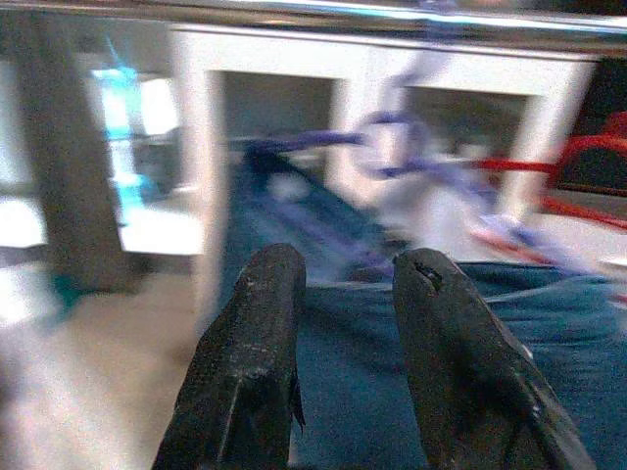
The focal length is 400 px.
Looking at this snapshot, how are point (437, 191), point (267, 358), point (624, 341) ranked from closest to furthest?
1. point (267, 358)
2. point (624, 341)
3. point (437, 191)

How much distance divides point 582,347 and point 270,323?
0.663ft

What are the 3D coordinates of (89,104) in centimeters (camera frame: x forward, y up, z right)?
(98.4, 33.3, -54.9)

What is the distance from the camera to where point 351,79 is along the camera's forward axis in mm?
737

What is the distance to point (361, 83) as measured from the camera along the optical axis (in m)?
0.740

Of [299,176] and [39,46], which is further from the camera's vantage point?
[39,46]

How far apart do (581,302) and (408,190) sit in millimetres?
217

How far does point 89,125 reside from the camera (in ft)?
3.272

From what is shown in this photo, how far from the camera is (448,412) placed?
0.066 metres

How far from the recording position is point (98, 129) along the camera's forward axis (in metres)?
1.009

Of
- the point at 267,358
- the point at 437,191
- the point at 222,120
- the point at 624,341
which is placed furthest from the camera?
the point at 222,120

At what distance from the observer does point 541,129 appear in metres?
0.778

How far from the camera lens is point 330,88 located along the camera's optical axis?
758 mm

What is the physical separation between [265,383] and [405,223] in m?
0.339

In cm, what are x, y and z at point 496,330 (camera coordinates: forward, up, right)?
(6.6, -1.5, 3.1)

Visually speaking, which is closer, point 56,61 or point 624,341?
point 624,341

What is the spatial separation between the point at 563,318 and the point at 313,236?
0.709 feet

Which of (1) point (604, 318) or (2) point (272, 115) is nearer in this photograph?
(1) point (604, 318)

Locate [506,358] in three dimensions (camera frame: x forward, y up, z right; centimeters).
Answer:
(6.1, -1.9, 3.0)

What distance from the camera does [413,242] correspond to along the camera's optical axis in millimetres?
364

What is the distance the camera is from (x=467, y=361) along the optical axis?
62 mm

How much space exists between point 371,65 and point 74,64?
2.293 ft

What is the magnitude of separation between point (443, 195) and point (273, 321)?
1.079 ft
